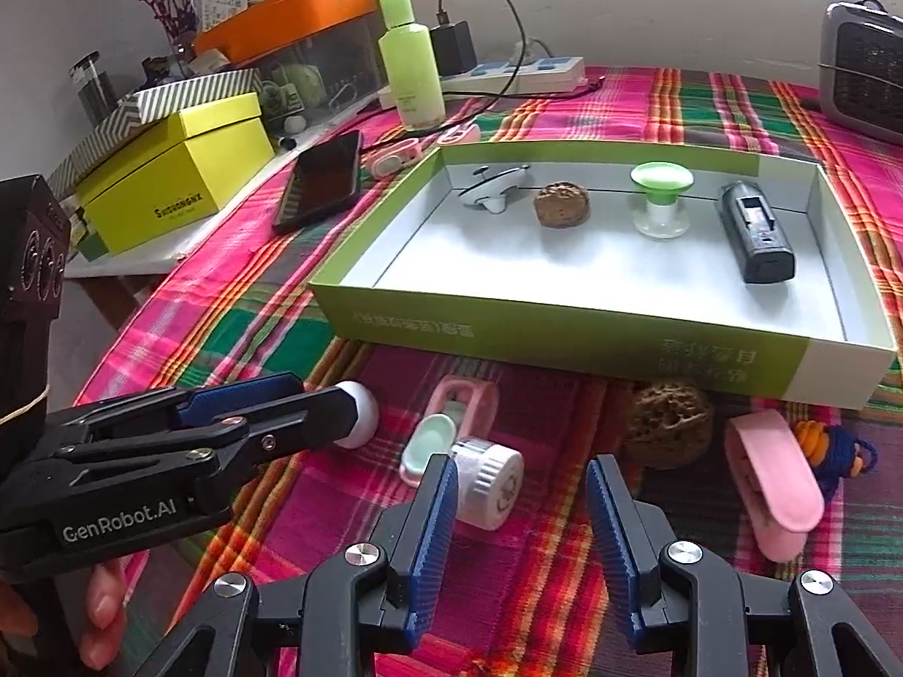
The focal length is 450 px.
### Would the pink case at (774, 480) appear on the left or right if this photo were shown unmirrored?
right

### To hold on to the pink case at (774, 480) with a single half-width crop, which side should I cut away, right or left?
left

